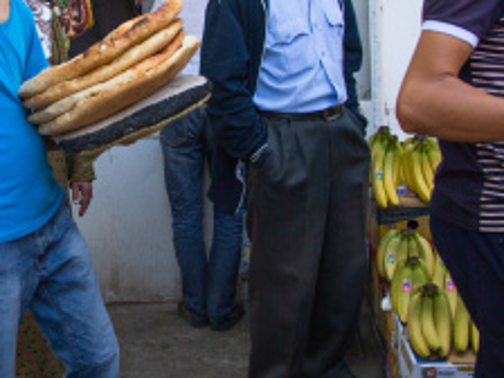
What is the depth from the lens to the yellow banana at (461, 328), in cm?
317.4
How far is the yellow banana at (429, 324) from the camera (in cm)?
327.2
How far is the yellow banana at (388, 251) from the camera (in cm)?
399.2
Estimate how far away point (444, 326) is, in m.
3.246
